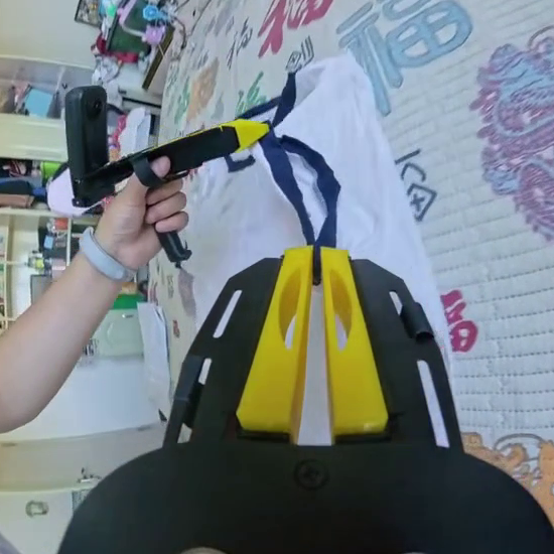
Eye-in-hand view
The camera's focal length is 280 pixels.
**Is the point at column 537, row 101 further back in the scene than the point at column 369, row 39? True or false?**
False.

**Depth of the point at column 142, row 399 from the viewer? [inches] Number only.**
102.8

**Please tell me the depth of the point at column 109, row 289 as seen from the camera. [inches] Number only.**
10.9

